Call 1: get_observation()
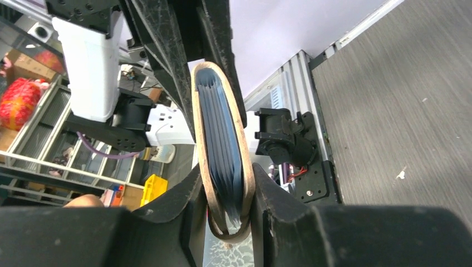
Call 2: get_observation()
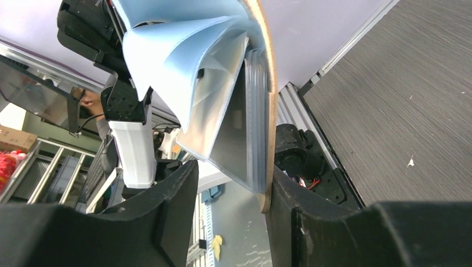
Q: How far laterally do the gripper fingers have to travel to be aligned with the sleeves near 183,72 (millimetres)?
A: Around 18 mm to the left.
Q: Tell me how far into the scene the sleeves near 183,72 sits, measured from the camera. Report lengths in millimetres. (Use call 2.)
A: I'd say 103 mm.
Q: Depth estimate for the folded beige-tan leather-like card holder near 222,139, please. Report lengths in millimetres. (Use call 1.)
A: It's roughly 104 mm from the lens.
